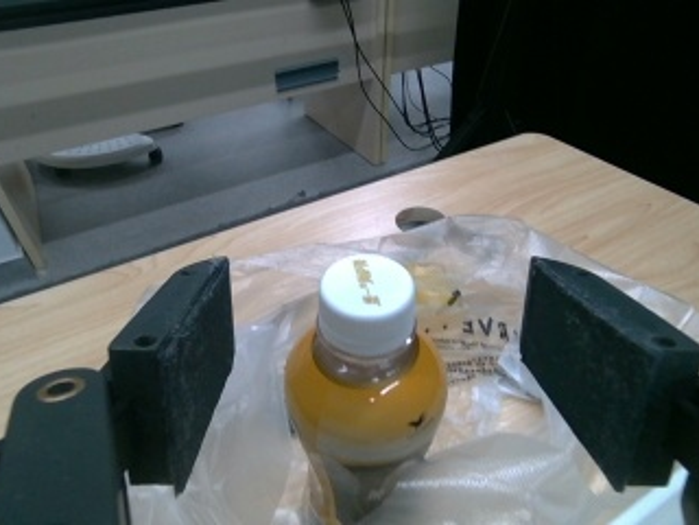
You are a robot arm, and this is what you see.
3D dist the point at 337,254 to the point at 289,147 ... 1.7 m
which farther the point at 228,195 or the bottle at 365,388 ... the point at 228,195
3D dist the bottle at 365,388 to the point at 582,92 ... 1.5 m
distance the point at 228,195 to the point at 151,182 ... 0.3 m
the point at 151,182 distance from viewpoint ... 1.7 m
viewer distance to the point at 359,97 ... 1.7 m
